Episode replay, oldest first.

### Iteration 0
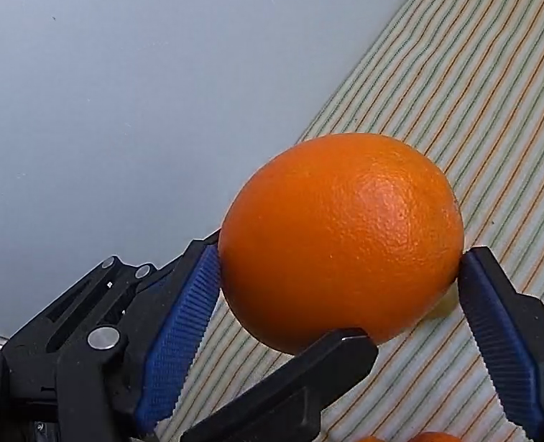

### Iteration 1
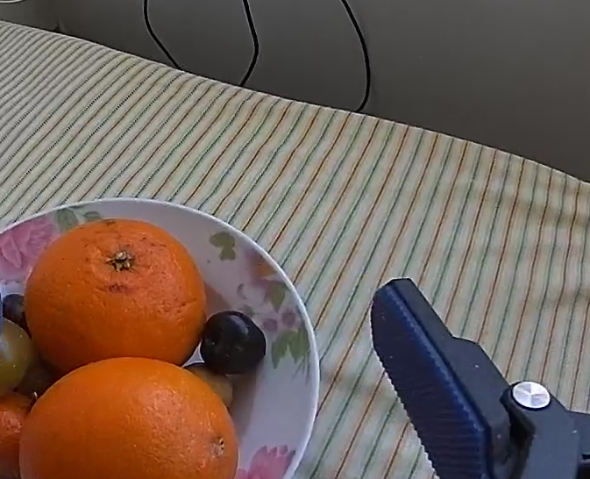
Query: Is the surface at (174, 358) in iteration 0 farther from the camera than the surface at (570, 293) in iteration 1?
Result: no
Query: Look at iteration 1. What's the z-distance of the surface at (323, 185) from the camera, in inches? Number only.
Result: 12
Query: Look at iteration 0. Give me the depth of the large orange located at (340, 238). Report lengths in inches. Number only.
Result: 4
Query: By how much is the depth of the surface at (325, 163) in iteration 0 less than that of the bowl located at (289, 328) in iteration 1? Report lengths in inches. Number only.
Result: 4
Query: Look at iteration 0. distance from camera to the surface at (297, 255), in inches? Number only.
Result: 4
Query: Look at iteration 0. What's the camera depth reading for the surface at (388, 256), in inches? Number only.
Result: 4
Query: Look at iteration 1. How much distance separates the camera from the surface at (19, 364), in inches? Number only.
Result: 7
